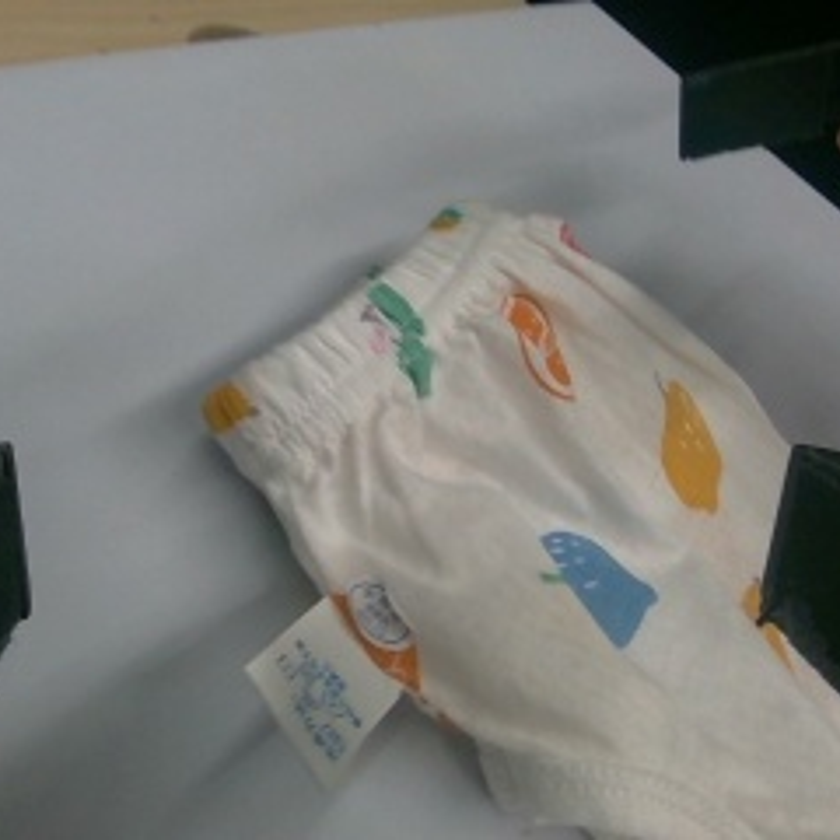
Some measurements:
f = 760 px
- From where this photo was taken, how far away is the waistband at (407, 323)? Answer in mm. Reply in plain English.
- The camera's distance to the waistband at (407, 323) comes out to 156 millimeters.
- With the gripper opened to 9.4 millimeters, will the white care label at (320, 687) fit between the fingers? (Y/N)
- N
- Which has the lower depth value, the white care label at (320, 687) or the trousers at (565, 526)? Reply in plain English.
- In the comparison between the white care label at (320, 687) and the trousers at (565, 526), the closer to the camera is the white care label.
